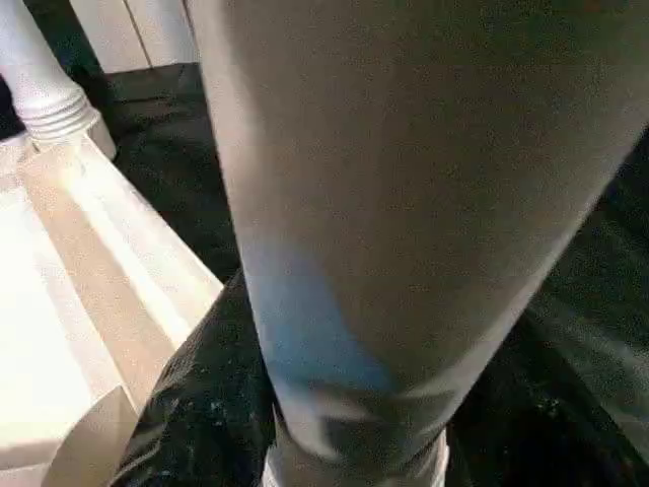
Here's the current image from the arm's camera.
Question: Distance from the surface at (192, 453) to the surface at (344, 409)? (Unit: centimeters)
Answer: Around 2.7 centimeters.

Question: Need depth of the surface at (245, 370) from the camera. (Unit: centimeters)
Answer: Around 7.2 centimeters.

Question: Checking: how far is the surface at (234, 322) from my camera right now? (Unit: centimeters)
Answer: The camera is 7.8 centimeters from the surface at (234, 322).

